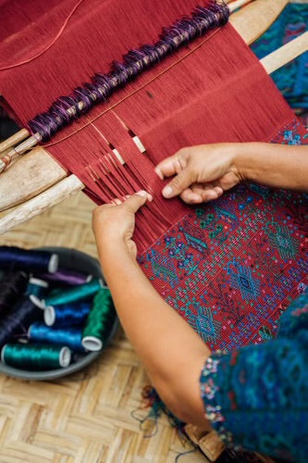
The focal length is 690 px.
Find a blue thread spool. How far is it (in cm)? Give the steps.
Position in the image: (56, 336)
Opposite edges: (28, 331), (80, 342)
Apparent span = sqrt((80 - 28)**2 + (342 - 331)**2) = 53 px
True span ~ 8.3 cm
Depth = focal length * true span / apparent span = 690 * 8.3 / 53 = 108.1 cm
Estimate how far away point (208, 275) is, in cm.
77.6
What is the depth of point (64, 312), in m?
1.095
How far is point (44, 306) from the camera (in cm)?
111.2
